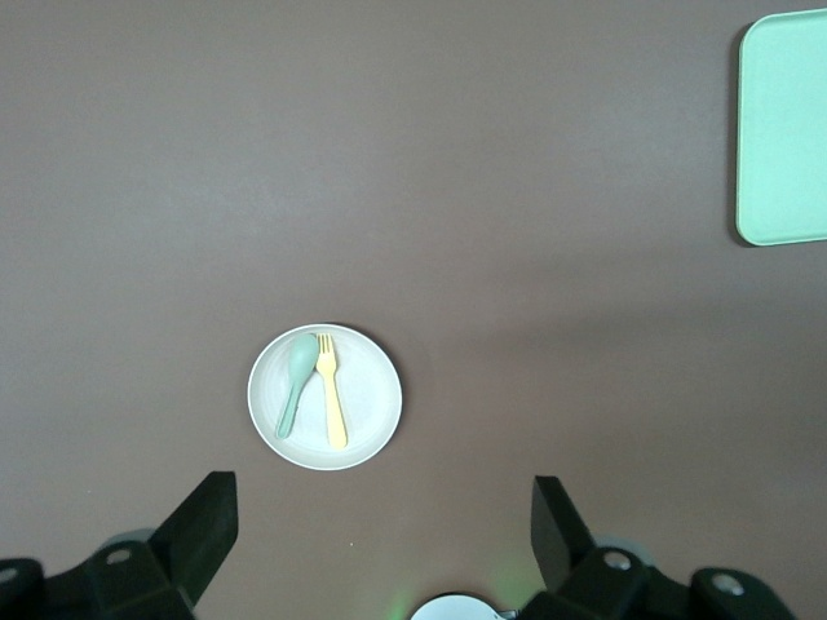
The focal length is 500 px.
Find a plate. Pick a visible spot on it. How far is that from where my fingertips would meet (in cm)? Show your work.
Where the fingertips would meet: pixel (386, 504), depth: about 16.4 cm
Plate: pixel (368, 384), depth: about 66.5 cm
Ahead = object depth - fingertip depth = 66.5 - 16.4 = 50.1 cm
Right of the fingertips: about -5.4 cm
Down from the fingertips: about 2.9 cm
Straight-line distance = sqrt(ahead^2 + right^2 + down^2) = sqrt(50.1^2 + (-5.4)^2 + 2.9^2) = 50.5 cm
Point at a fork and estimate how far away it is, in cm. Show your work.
Location: (326, 364)
Edges: (322, 333), (338, 448)
Span in the image = sqrt((338 - 322)^2 + (448 - 333)^2) = 116 px
Real span: about 16.0 cm
Distance = focal length * real span / span in the image = 500 * 16.0 / 116 = 69.0 cm
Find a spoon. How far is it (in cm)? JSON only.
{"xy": [305, 345], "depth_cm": 63.9}
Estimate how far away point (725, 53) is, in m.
0.593
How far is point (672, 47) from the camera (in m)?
0.592
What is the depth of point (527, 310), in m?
0.650
